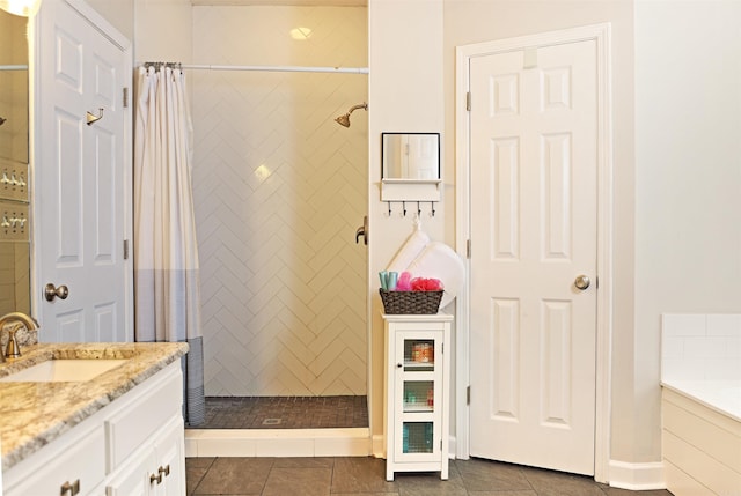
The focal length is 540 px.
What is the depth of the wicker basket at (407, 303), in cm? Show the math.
Edge pixels: (378, 293), (443, 295)
Physical span ≈ 30.8 cm
Apparent span = √((443 − 378)² + (295 − 293)²) = 65 px
Distance = focal length × physical span ÷ apparent span = 540 × 30.8 ÷ 65 = 255.9 cm
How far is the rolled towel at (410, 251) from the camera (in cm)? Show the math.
Edge pixels: (421, 229), (388, 271)
Physical span ≈ 27.4 cm
Apparent span = √((421 − 388)² + (271 − 229)²) = 53 px
Distance = focal length × physical span ÷ apparent span = 540 × 27.4 ÷ 53 = 279.2 cm
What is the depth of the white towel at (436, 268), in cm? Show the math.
Edge pixels: (422, 250), (459, 293)
Physical span ≈ 28.9 cm
Apparent span = √((459 − 422)² + (293 − 250)²) = 57 px
Distance = focal length × physical span ÷ apparent span = 540 × 28.9 ÷ 57 = 273.8 cm
